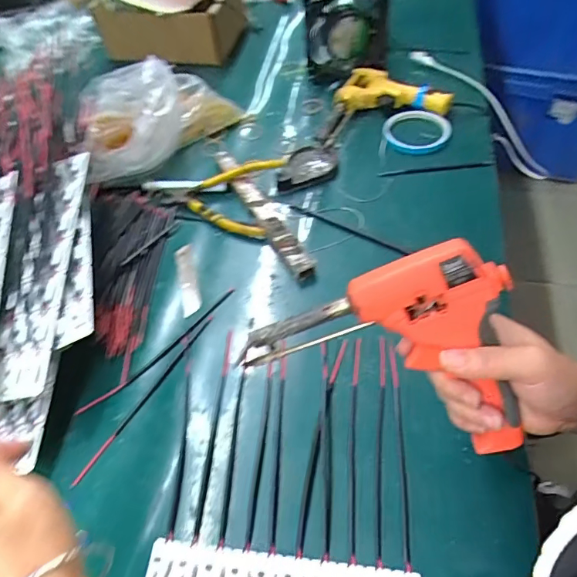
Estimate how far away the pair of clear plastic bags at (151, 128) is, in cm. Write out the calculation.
Edges: (89, 172), (245, 113)
Physical size parallel to the image plane ≈ 21.7 cm
Size in the image = sqrt((245 - 89)^2 + (172 - 113)^2) = 167 px
Focal length ≈ 460 px
Distance from the camera = focal length * physical size / size in the image = 460 * 21.7 / 167 = 59.8 cm
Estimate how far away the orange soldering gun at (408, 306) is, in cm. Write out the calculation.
Edges: (248, 334), (523, 438)
Physical size parallel to the image plane ≈ 20.5 cm
Size in the image = sqrt((523 - 248)^2 + (438 - 334)^2) = 294 px
Distance from the camera = focal length * physical size / size in the image = 460 * 20.5 / 294 = 32.1 cm
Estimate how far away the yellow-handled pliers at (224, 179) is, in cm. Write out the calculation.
Edges: (171, 197), (287, 156)
Physical size parallel to the image plane ≈ 15.2 cm
Size in the image = sqrt((287 - 171)^2 + (197 - 156)^2) = 123 px
Distance from the camera = focal length * physical size / size in the image = 460 * 15.2 / 123 = 56.8 cm
